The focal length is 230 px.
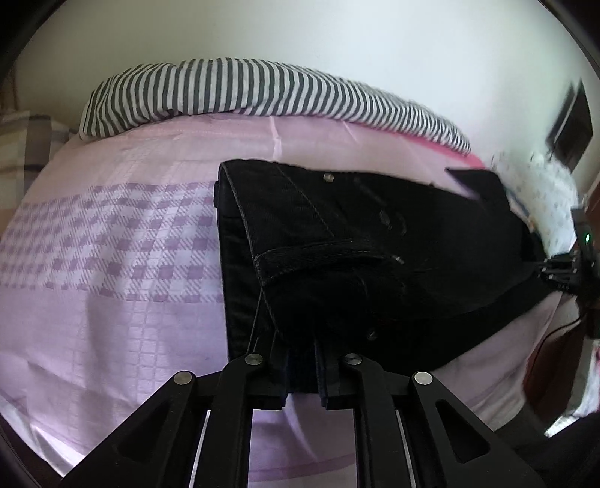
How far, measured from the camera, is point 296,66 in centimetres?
37.9

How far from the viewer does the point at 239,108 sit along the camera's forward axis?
0.326m

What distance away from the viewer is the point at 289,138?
0.324 m

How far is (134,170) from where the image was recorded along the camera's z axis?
219 millimetres

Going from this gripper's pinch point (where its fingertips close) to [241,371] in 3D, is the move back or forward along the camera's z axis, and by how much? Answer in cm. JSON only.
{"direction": "back", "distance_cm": 6.1}

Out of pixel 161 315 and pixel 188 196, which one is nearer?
pixel 161 315

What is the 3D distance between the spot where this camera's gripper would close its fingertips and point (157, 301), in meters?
0.109

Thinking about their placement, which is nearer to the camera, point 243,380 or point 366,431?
point 366,431

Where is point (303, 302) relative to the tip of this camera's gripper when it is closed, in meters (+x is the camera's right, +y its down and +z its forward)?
(0.001, -0.016, -0.040)

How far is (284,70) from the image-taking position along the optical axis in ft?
1.027

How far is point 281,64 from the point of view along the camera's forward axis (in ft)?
1.198

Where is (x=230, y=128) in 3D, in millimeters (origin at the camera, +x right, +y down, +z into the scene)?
(-111, -197, 312)

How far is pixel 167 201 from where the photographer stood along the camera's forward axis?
0.204 meters

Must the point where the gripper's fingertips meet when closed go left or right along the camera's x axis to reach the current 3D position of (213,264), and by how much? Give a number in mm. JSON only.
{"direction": "left", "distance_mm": 70}

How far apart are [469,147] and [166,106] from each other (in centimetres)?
83.0

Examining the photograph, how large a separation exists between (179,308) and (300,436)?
122 mm

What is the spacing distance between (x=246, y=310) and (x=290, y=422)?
8.2cm

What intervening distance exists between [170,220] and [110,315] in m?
0.104

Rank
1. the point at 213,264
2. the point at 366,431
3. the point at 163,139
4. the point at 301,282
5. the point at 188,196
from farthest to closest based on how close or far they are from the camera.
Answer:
the point at 163,139 > the point at 188,196 > the point at 213,264 > the point at 301,282 > the point at 366,431

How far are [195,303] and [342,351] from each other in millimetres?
119

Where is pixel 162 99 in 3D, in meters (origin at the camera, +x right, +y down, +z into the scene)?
(-0.219, -0.246, 0.256)

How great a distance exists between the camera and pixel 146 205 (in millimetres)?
195

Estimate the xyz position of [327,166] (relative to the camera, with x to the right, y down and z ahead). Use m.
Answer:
(0.036, -0.118, 0.294)

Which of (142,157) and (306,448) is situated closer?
(306,448)

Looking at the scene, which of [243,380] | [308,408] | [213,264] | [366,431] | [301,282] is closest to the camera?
[366,431]

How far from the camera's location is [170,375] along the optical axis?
12.1 centimetres

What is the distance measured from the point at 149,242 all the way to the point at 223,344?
0.113 metres
